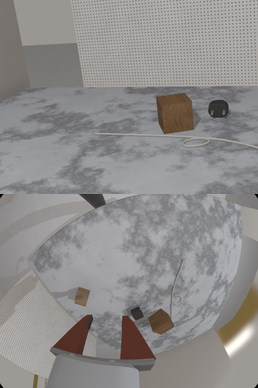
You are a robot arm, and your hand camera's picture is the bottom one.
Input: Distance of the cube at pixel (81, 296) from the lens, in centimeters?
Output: 17.8 cm.
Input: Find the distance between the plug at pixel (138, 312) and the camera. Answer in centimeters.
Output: 23.2 cm.
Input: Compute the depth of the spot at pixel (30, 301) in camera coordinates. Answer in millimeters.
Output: 328 mm.
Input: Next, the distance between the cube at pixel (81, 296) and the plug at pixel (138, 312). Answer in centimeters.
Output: 13.2 cm.
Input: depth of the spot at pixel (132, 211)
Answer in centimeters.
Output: 12.4 cm.
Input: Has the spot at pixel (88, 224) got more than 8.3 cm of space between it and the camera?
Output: Yes.
